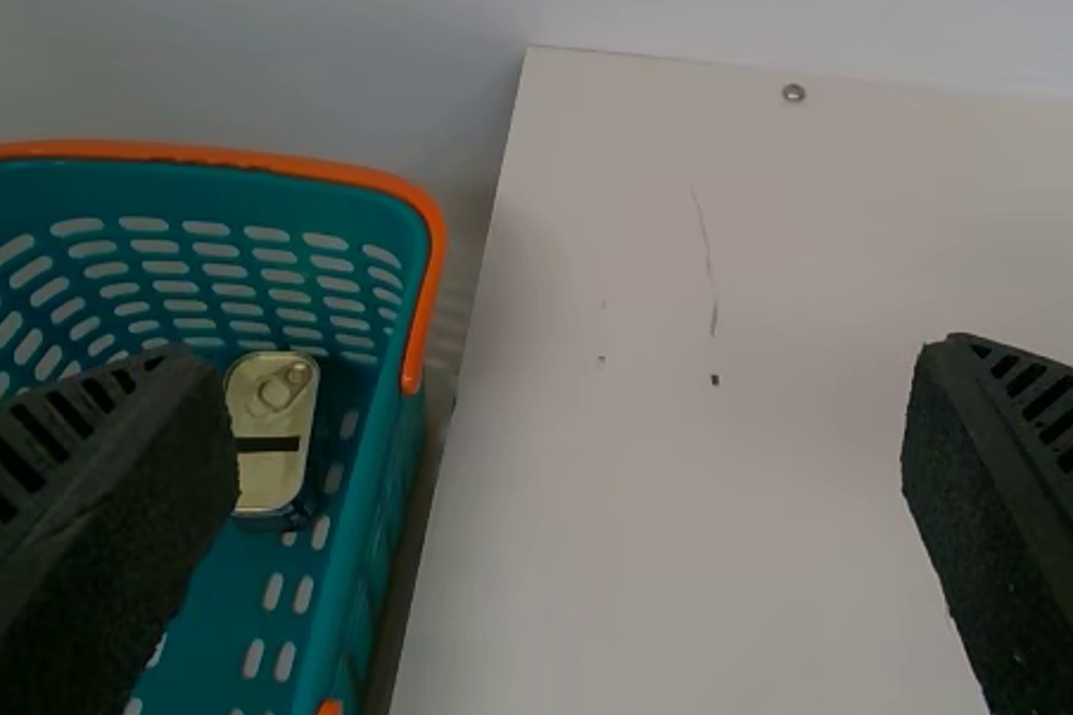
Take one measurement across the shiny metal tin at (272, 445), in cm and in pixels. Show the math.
Actual span ~ 9.9 cm
Endpoints: (272, 352), (272, 514)
Span in pixels = 514 - 352 = 162 px
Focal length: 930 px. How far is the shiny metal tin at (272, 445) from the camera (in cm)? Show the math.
Distance from the camera = focal length * actual span / span in pixels = 930 * 9.9 / 162 = 56.8 cm
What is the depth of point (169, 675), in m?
0.503
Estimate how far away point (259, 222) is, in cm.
50.1
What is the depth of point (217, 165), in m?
0.474
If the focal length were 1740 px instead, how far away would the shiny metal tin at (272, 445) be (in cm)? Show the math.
Distance from the camera = focal length * actual span / span in pixels = 1740 * 9.9 / 162 = 106.3 cm
